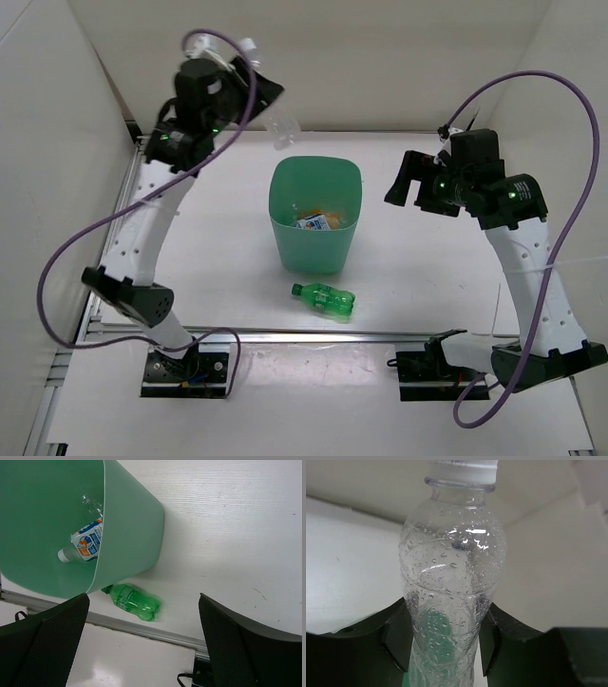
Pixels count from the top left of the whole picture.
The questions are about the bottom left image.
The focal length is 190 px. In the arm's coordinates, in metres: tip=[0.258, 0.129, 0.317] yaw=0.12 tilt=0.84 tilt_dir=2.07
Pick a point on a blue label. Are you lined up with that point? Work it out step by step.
Blue label: at (87, 544)
Where the gripper would land, going straight down: (199, 569)
Error right in the picture ≈ -0.188 m
Error up in the picture ≈ 0.051 m
Picture right, in the arm's axes = (cos(yaw), sin(yaw)) = (cos(0.12), sin(0.12)) = (0.993, 0.120)
Picture up, in the arm's axes = (-sin(yaw), cos(yaw)) = (-0.120, 0.993)
Move = error right × picture right + error up × picture up = -0.188 × (0.993, 0.120) + 0.051 × (-0.120, 0.993) = (-0.193, 0.028) m
Target = tip + move = (0.258, 0.129) + (-0.193, 0.028) = (0.065, 0.157) m
Length of the move = √((-0.193)² + 0.028²) = 0.195 m
Lined up (within 0.02 m)? 0.195 ≥ 0.02, so no
